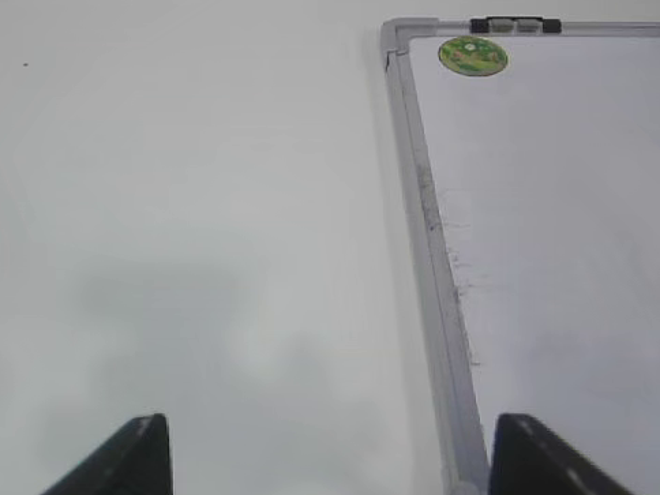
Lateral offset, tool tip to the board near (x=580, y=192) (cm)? right by 16.8
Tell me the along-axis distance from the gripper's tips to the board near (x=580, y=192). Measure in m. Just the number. 0.336
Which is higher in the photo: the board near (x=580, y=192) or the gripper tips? the board near (x=580, y=192)
